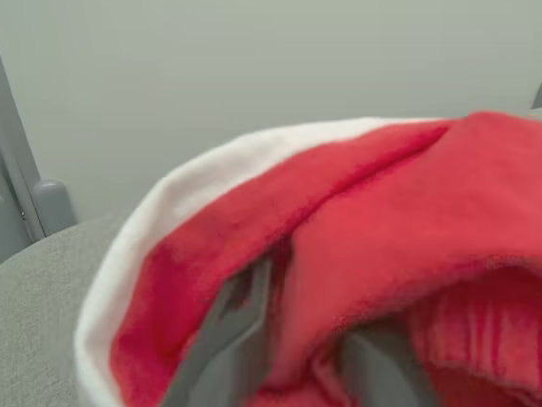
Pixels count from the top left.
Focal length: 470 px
- What's the distance to the spot at pixel <73, 185> from the camera position in centimetres?
= 63.4
- Order the spot at pixel <126, 181> and the spot at pixel <533, 59> by distance to the camera: which is closest?
= spot at pixel <126, 181>
- Tell me how far into the scene the spot at pixel <379, 187> sits, measured from the camera. (in centimetres)
= 9.0
